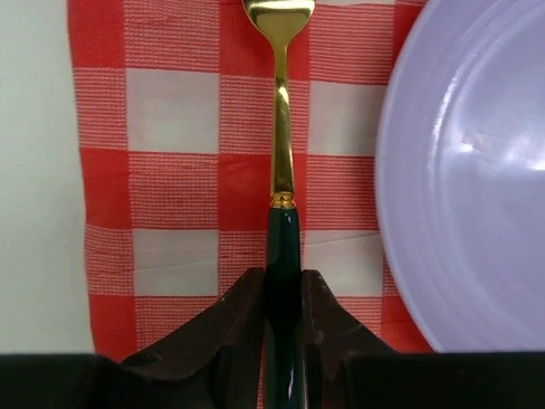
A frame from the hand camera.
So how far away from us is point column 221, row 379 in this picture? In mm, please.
65 mm
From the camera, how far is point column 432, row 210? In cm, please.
15.8 cm
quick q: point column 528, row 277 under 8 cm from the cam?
no
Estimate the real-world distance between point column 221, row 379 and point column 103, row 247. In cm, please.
11.6 cm
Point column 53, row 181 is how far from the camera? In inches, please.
7.7 in
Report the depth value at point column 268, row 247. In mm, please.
144 mm
